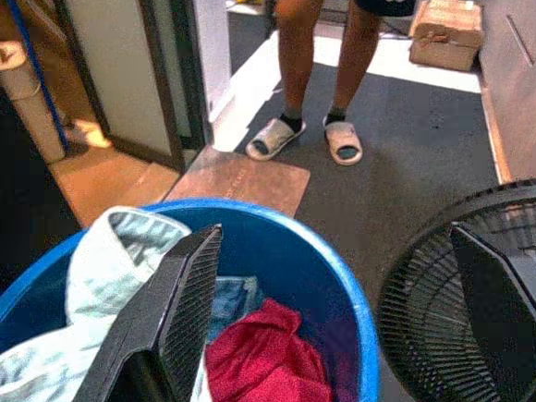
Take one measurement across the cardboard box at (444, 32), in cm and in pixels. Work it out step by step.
Actual span ≈ 29.3 cm
Edges: (411, 27), (483, 38)
Span in pixels = √((483 − 411)² + (38 − 27)²) = 73 px
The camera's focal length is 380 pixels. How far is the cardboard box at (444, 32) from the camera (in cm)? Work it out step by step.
Distance from the camera = focal length × actual span / span in pixels = 380 × 29.3 / 73 = 152.5 cm
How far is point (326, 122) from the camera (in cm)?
126.7
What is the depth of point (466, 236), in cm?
10.2
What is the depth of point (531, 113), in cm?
103.8
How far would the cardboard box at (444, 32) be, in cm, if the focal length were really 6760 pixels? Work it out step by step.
Distance from the camera = focal length × actual span / span in pixels = 6760 × 29.3 / 73 = 2713.3 cm
